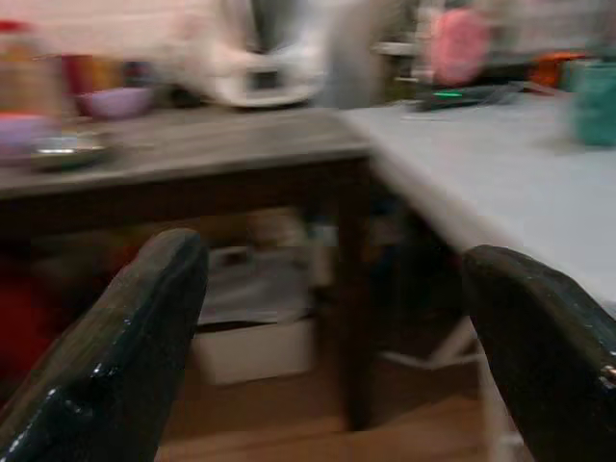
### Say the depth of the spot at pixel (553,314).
I'd say 6.8 centimeters.

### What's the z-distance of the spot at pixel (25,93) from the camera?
I'd say 100.4 centimeters.

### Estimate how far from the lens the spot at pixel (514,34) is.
Roughly 88.1 centimeters from the viewpoint.

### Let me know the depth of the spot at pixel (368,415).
It's about 92.0 centimeters away.

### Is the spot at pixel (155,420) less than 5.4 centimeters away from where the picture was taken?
No

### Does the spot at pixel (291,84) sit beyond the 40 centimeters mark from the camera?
Yes

